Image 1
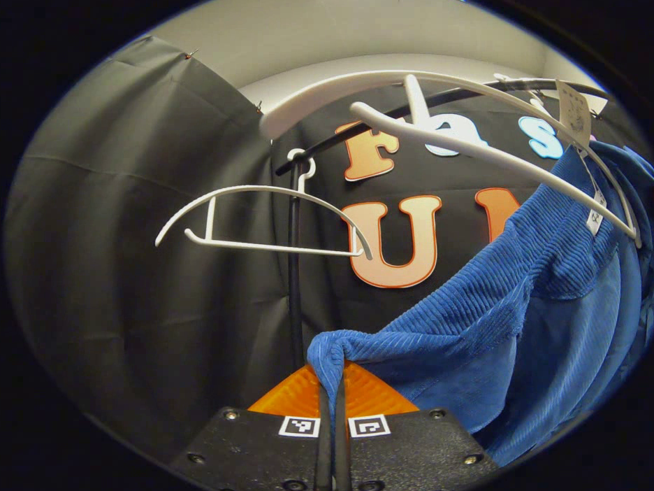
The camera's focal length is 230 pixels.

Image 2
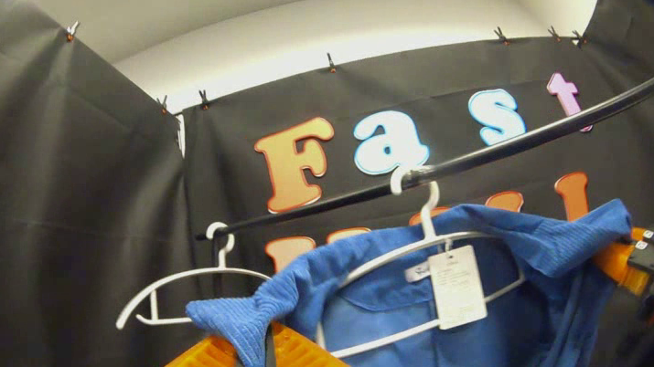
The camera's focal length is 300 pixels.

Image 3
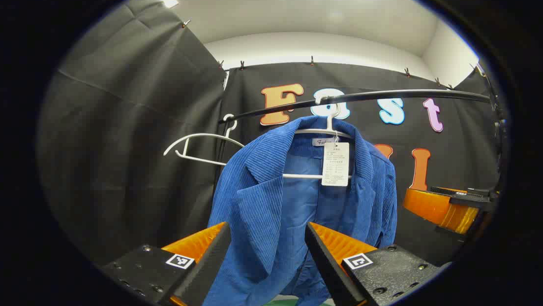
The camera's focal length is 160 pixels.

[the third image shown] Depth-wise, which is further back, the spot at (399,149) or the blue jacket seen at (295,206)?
the spot at (399,149)
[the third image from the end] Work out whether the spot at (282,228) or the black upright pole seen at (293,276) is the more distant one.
the spot at (282,228)
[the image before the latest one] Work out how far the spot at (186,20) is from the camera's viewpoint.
roughly 156.6 centimetres
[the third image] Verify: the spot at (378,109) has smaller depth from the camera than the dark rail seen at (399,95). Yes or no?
no
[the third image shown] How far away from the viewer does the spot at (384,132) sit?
roughly 68.4 centimetres
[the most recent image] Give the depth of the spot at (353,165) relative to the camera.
roughly 26.3 centimetres
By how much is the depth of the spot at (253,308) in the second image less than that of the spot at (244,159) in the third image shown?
12.0 centimetres
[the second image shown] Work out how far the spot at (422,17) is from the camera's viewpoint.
roughly 144.4 centimetres
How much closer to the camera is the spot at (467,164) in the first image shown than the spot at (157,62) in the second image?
96.0 centimetres
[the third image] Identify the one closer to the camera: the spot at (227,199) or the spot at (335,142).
the spot at (227,199)
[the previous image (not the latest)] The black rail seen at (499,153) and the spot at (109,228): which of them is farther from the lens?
the spot at (109,228)
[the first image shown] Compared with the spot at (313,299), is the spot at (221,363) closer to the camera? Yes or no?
yes
